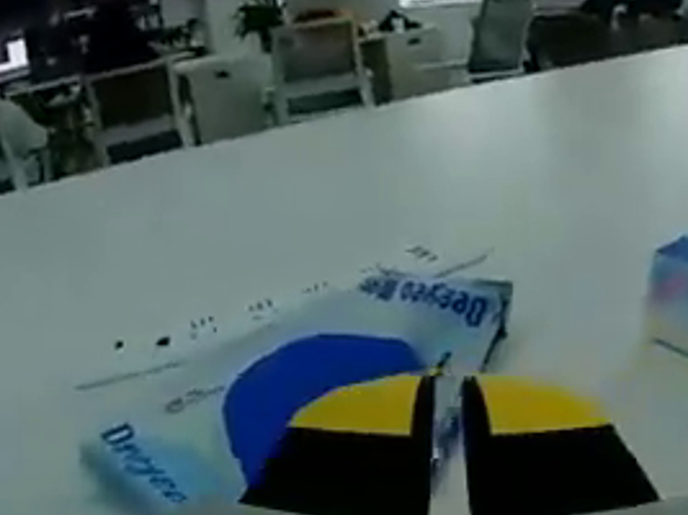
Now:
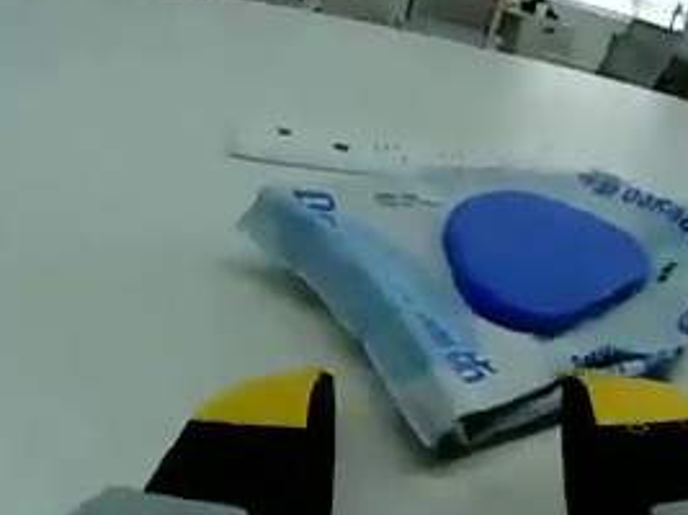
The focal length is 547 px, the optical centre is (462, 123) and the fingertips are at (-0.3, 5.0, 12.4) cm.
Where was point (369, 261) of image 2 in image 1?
[162, 479]
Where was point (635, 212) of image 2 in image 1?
[410, 309]
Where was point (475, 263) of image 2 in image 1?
[251, 444]
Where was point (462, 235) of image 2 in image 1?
[239, 418]
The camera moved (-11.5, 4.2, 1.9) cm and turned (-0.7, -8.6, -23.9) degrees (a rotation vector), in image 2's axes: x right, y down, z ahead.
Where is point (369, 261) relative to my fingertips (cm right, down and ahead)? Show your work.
In image 1: (162, 479)
Lens distortion: too large to triangulate
Depth ≈ 16.0 cm
Right of the camera ≈ -2.8 cm
Down from the camera ≈ 4.2 cm
From the fingertips = (right, down, depth) − fingertips = (-2.8, 4.2, 16.0) − (-0.3, 5.0, 12.4) = (-2.5, -0.8, 3.6) cm
Between the fingers? no
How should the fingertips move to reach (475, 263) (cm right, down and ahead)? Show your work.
In image 1: (251, 444)
Lens distortion: too large to triangulate
Depth ≈ 18.8 cm
Right of the camera ≈ 0.5 cm
Down from the camera ≈ 5.0 cm
From the fingertips = (right, down, depth) − fingertips = (0.5, 5.0, 18.8) − (-0.3, 5.0, 12.4) = (0.8, 0.0, 6.4) cm
Between the fingers? no
